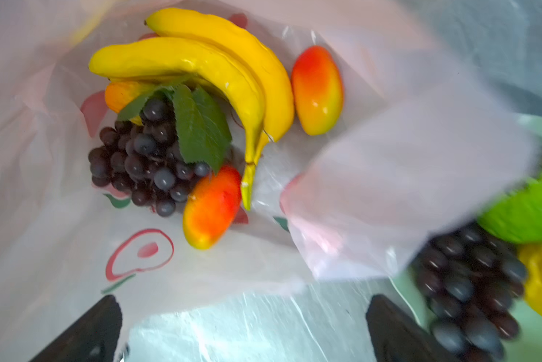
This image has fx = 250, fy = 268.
Prompt: Assuming the camera doesn't move, which way should the green fruit at x=538, y=211 be pushed sideways so it sits in the horizontal centre of the image?
A: left B: right
Response: A

Prompt: If the gripper were moved 2 in forward, would its fingertips stop short of the green fruit at x=538, y=211?
A: Yes B: No
Response: A

